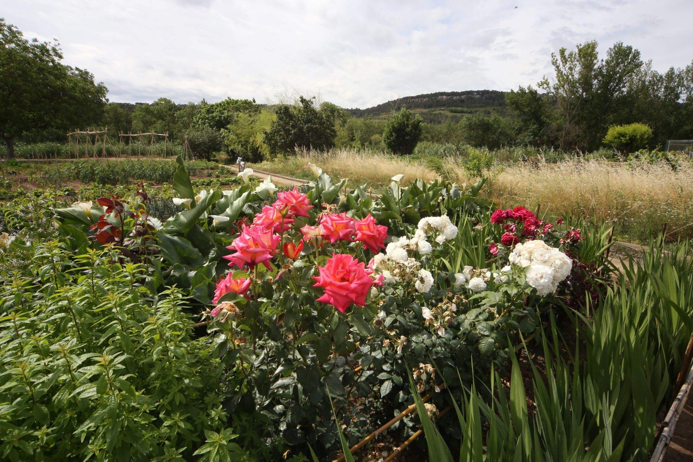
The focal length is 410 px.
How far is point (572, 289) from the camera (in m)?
1.28
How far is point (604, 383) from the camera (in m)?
1.03
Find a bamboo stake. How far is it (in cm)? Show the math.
Position in the image: (411, 439)
Edge pixels: (383, 461), (451, 406)
Apparent size = sqrt((451 - 383)^2 + (461 - 406)^2) = 87 px
Actual size ≈ 22.0 cm
Depth = focal length * actual size / apparent size = 410 * 22.0 / 87 = 103.7 cm
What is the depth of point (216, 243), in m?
1.37
